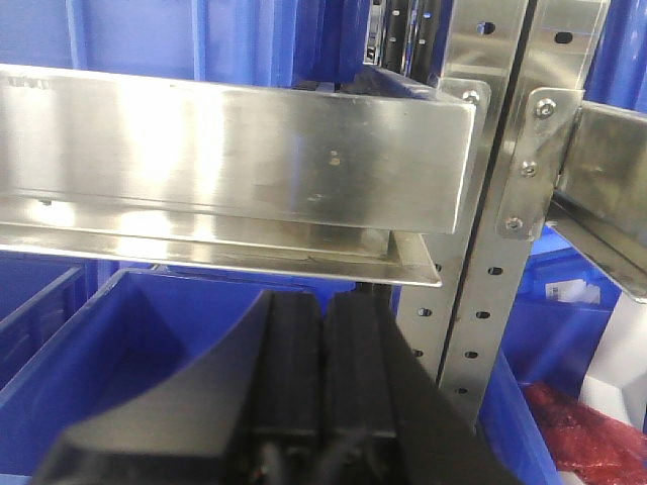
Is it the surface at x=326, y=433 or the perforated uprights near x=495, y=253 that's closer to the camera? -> Closer: the surface at x=326, y=433
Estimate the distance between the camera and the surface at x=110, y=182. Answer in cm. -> The camera is 26.2 cm from the surface at x=110, y=182.
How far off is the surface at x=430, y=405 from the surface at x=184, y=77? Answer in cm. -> Roughly 21.7 cm in a straight line.
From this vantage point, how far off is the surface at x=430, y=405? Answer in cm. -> I'd say 7.8 cm.
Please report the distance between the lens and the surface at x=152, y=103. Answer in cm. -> It's 24.7 cm away.
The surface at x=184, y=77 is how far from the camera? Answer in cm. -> It's about 25.2 cm away.
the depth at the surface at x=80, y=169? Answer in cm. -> That's 26.1 cm.
